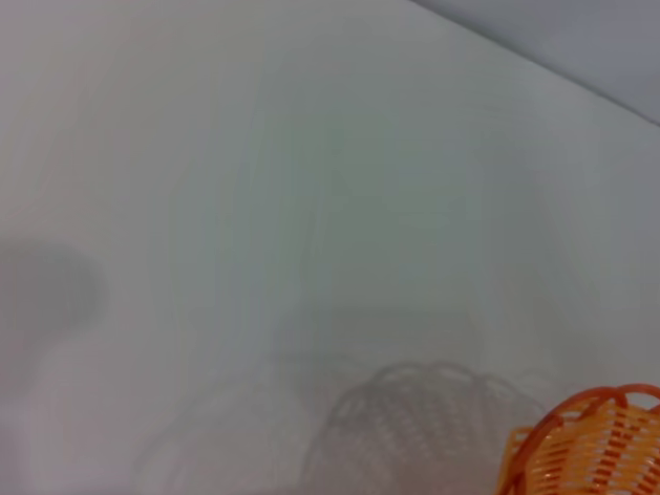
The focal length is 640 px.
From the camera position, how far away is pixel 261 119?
0.273m

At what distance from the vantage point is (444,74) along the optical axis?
1.169ft

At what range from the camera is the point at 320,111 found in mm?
292

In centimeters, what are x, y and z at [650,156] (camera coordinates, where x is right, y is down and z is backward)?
(23.0, -6.6, -46.8)

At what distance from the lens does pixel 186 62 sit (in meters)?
0.265

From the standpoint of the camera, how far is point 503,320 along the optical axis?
0.311m

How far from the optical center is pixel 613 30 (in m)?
0.412

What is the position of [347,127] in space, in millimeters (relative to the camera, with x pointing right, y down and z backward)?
(8, -56, -298)

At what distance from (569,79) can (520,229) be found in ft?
0.503

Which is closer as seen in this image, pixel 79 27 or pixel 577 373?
pixel 79 27

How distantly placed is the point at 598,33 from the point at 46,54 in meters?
0.335

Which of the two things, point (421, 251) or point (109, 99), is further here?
point (421, 251)

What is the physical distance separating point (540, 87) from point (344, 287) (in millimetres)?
230

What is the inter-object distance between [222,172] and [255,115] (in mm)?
35

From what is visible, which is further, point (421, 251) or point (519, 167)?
point (519, 167)

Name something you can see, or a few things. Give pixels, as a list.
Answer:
- basket (589, 447)

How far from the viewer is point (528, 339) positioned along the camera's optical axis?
318 millimetres

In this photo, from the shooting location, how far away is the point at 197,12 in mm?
278
